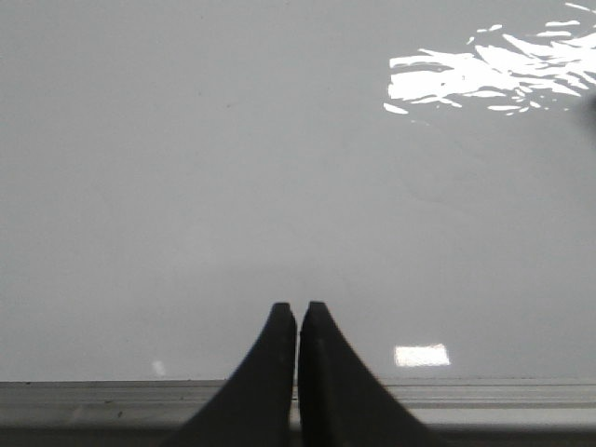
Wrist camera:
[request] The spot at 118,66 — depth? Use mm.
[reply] ~269 mm
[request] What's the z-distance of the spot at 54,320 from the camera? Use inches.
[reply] ~9 in
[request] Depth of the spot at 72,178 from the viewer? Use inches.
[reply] ~10 in
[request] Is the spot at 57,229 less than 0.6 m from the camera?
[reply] yes
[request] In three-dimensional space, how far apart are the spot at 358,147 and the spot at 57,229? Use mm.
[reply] ~165 mm
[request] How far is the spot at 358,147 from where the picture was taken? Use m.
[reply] ~0.23 m
